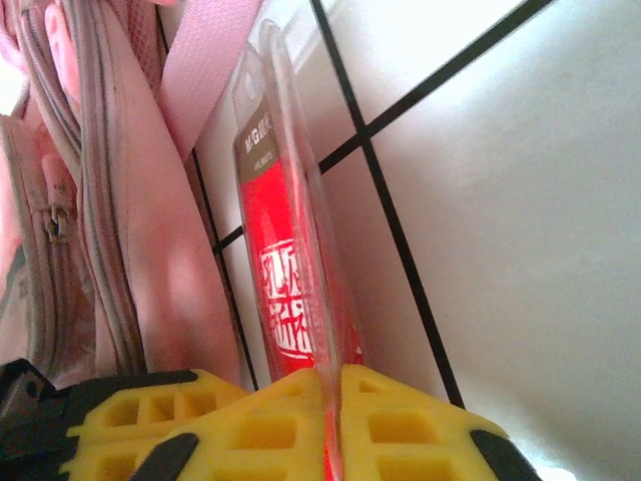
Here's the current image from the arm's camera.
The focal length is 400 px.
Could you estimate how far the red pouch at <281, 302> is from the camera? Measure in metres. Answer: 0.124 m
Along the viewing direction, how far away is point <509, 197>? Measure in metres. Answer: 0.083 m
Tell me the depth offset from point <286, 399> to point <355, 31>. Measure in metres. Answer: 0.033 m
